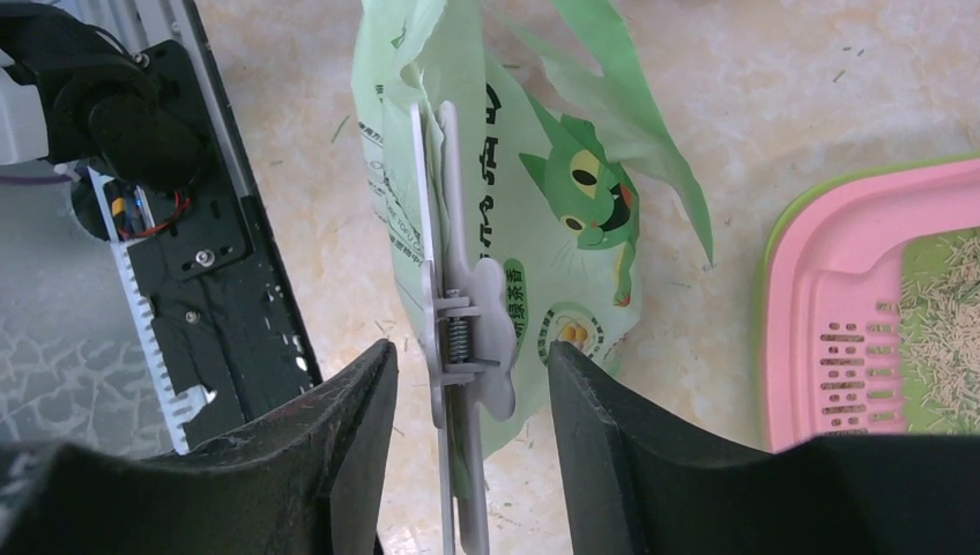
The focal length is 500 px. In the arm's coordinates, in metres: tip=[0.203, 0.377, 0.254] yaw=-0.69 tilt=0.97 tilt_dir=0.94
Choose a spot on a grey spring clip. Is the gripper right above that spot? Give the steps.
Grey spring clip: at (462, 335)
Where the gripper would land: (477, 350)
Error right in the image: about -0.005 m
Error up in the image: about 0.004 m
Image right, in the arm's axes = (cos(yaw), sin(yaw)) = (cos(-0.69), sin(-0.69)) = (0.771, -0.637)
Image up, in the arm's axes = (-sin(yaw), cos(yaw)) = (0.637, 0.771)
Move = error right * image right + error up * image up = -0.005 * (0.771, -0.637) + 0.004 * (0.637, 0.771) = (-0.001, 0.006) m
Goal = tip + move = (0.203, 0.377) + (-0.001, 0.006) = (0.202, 0.383) m
Length of the move = sqrt((-0.001)^2 + 0.006^2) = 0.006 m
Lined up (within 0.02 m)? 0.006 < 0.02, so yes
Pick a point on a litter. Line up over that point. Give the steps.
Litter: at (942, 312)
Where the gripper would land: (477, 350)
Error right in the image: about 0.308 m
Error up in the image: about 0.021 m
Image right, in the arm's axes = (cos(yaw), sin(yaw)) = (cos(-0.69), sin(-0.69)) = (0.771, -0.637)
Image up, in the arm's axes = (-sin(yaw), cos(yaw)) = (0.637, 0.771)
Move = error right * image right + error up * image up = 0.308 * (0.771, -0.637) + 0.021 * (0.637, 0.771) = (0.251, -0.180) m
Goal = tip + move = (0.203, 0.377) + (0.251, -0.180) = (0.454, 0.197) m
Length of the move = sqrt(0.251^2 + (-0.180)^2) = 0.309 m
Lined up already (within 0.02 m)? 0.309 >= 0.02, so no
